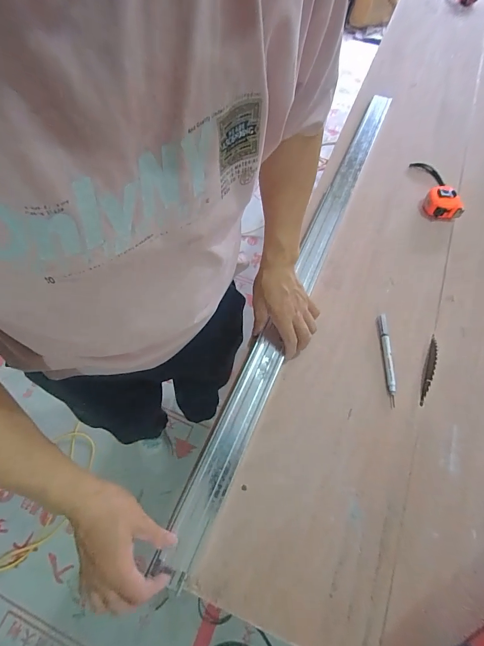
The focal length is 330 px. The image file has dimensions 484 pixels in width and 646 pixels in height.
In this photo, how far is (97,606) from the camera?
0.35 metres

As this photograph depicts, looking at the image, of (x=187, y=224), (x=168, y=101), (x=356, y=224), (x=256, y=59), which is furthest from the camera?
(x=356, y=224)

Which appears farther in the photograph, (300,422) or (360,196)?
(360,196)

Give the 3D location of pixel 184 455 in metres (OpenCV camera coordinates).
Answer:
(-0.203, 0.465, 1.150)

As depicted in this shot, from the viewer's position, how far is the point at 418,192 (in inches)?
29.28

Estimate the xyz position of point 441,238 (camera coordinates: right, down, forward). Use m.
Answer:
(0.413, -0.174, 0.679)

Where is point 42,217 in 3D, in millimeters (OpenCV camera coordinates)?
(-118, -62, 193)

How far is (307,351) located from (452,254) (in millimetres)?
375

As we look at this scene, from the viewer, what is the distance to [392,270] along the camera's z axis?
63.6 cm

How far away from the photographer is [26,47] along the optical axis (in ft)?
0.46

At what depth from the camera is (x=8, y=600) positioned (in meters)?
0.95

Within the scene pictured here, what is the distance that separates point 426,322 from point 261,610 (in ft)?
1.64

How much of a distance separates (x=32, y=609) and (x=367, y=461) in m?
1.11

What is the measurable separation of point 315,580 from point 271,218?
487 millimetres

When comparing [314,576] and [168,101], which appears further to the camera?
[314,576]

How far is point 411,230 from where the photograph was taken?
69.5cm

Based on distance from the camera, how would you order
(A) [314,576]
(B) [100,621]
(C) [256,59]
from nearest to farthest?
1. (C) [256,59]
2. (A) [314,576]
3. (B) [100,621]

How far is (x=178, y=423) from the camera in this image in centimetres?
119.0

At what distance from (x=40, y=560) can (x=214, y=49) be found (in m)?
1.35

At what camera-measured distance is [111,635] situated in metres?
0.94

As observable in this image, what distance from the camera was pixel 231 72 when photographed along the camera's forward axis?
212 mm

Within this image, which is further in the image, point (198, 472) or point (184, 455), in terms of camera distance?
point (184, 455)

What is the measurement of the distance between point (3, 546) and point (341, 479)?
113.1 centimetres
